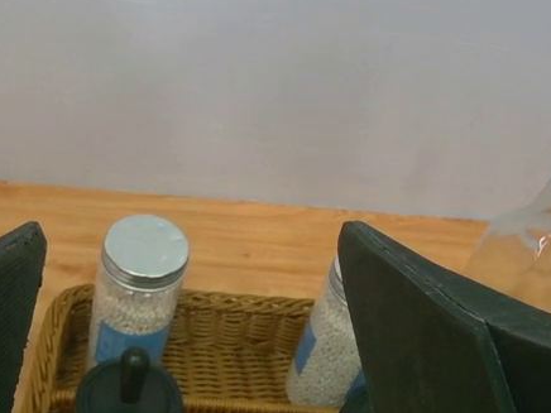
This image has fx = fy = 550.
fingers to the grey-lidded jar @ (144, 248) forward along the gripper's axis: 10.2 cm
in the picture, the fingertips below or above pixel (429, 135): below
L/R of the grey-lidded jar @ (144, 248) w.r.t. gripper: left
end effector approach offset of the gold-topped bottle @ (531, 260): 9.7 cm
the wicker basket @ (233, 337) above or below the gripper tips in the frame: below
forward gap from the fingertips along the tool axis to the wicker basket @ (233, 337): 10.6 cm
